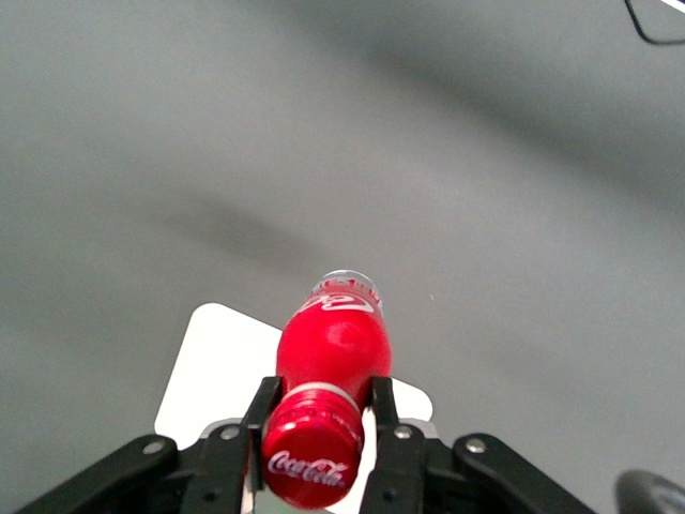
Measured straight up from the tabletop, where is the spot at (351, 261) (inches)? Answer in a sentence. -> It's 0.0 in up.
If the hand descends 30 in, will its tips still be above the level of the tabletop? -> No
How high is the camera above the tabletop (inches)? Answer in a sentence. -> The camera is at 21.5 in.
